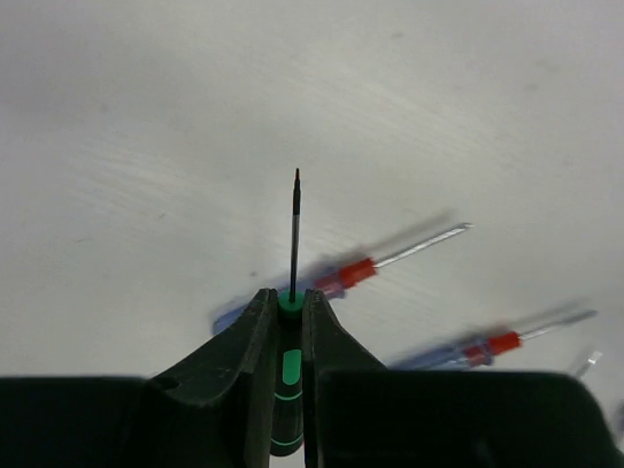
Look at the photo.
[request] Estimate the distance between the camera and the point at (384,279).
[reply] approximately 27.5 cm
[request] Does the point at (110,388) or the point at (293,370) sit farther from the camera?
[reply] the point at (293,370)
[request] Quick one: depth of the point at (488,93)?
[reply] approximately 24.8 cm
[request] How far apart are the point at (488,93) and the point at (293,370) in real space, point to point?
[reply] approximately 18.5 cm
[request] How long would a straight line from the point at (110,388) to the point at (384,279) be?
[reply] approximately 25.0 cm
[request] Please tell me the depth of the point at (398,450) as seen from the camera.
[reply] approximately 3.0 cm
